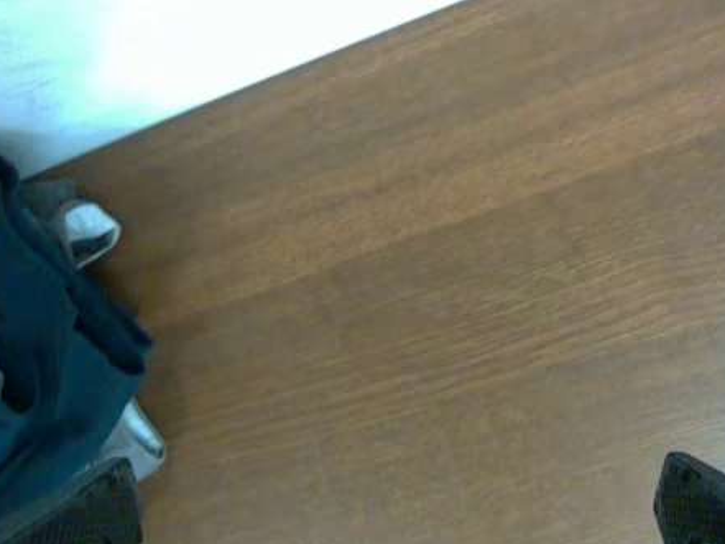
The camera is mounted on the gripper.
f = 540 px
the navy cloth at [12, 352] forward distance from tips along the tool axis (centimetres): 20.5
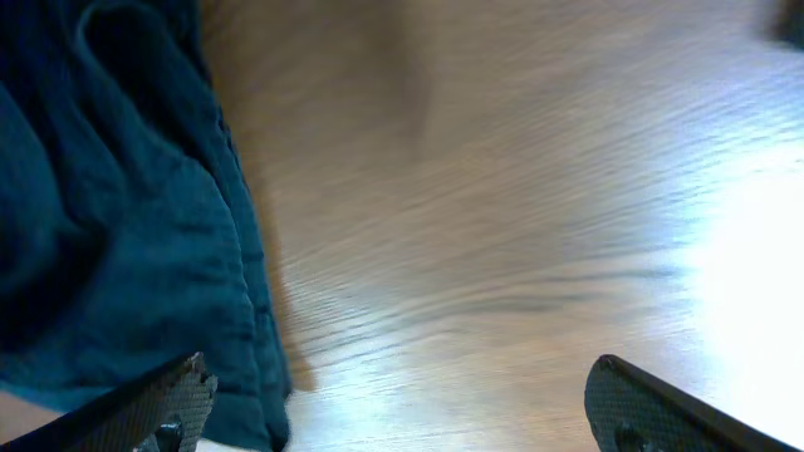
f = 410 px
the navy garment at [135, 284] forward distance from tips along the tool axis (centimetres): 13.8
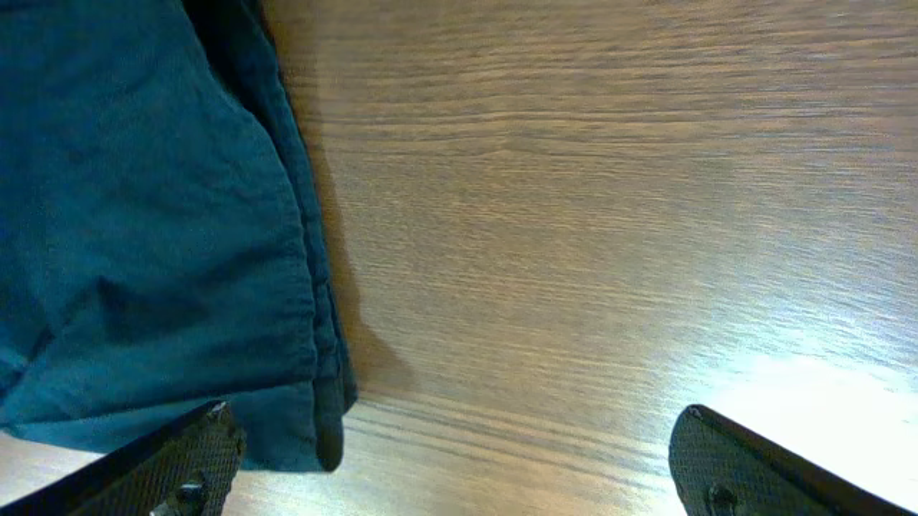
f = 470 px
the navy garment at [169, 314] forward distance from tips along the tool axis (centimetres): 17.6
